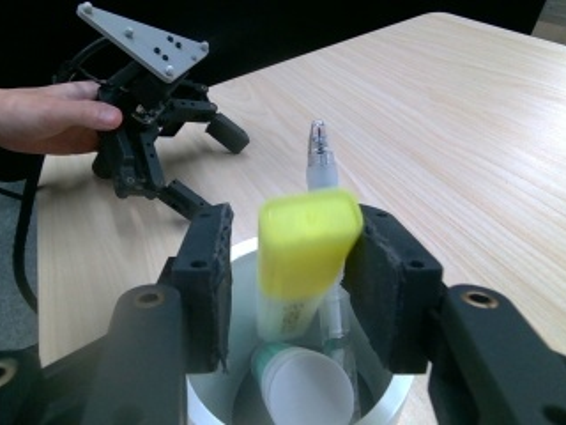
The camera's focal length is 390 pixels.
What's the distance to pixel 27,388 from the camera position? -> 0.050 m
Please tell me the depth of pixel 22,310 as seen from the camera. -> 1.078 m
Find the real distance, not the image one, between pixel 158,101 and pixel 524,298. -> 0.273 m
